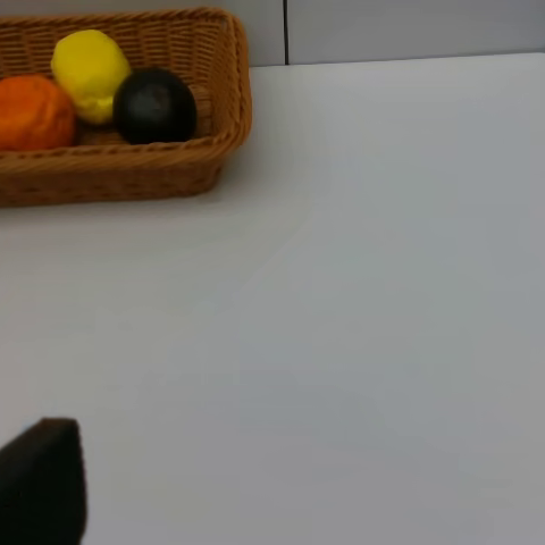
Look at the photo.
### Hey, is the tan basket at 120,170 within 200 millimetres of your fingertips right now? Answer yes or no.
No.

